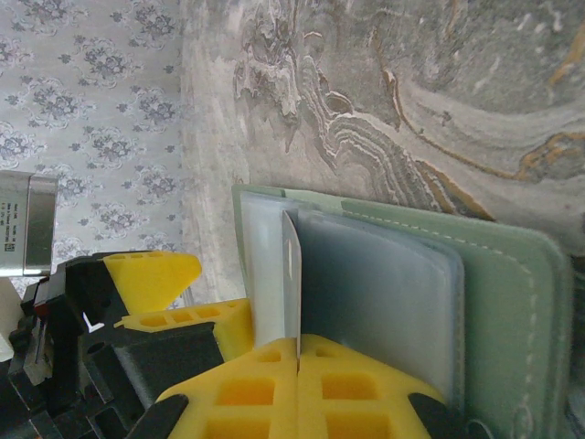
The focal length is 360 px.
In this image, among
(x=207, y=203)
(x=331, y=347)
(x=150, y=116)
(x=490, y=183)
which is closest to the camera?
(x=490, y=183)

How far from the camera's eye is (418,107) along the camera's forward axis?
0.076m

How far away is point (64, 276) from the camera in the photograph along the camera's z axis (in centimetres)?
20.2

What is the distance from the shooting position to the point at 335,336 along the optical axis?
11.3cm

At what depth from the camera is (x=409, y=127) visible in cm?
7.8

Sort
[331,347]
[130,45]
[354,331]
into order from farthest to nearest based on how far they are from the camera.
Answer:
[130,45] > [354,331] > [331,347]

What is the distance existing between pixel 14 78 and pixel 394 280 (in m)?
0.562

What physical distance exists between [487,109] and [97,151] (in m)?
0.566

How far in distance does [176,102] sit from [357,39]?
0.498 metres

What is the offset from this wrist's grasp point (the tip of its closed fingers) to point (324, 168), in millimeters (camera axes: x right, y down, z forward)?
(9, -52, 23)

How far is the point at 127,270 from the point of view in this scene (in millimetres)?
237

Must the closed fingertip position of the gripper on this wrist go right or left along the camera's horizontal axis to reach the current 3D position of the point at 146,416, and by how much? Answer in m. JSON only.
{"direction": "left", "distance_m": 0.025}

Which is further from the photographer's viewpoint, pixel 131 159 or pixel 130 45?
pixel 131 159

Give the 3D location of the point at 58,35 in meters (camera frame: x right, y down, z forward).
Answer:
(-0.300, -0.236, 0.451)

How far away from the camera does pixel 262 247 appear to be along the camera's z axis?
0.160 metres

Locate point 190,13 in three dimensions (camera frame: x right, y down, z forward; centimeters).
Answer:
(-10.7, -21.4, 36.7)

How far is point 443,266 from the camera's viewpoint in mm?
71

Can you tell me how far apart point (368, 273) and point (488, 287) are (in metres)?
0.036

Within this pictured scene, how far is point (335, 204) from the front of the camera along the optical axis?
0.111m

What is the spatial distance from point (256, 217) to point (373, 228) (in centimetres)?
8.1

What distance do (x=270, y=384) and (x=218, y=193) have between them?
0.724ft

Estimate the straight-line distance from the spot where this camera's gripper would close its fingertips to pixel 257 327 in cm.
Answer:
7.6

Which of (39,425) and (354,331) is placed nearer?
(354,331)

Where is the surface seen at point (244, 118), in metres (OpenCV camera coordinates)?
(-0.028, -0.057, 0.200)

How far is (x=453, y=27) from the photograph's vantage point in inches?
2.60

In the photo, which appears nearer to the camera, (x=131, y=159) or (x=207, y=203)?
(x=207, y=203)

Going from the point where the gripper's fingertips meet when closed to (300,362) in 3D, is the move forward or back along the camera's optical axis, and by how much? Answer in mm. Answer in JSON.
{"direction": "back", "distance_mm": 18}
